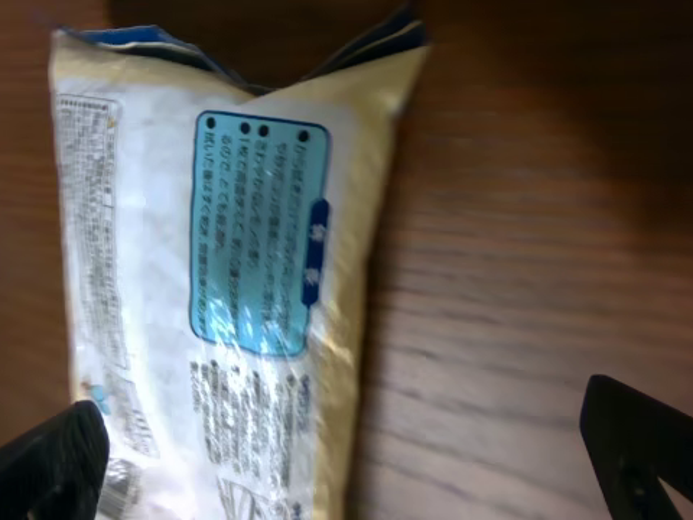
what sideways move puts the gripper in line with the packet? left 2.8 centimetres
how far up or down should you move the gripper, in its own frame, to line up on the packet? up 4.1 centimetres
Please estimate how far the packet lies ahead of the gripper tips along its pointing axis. 4.8 centimetres
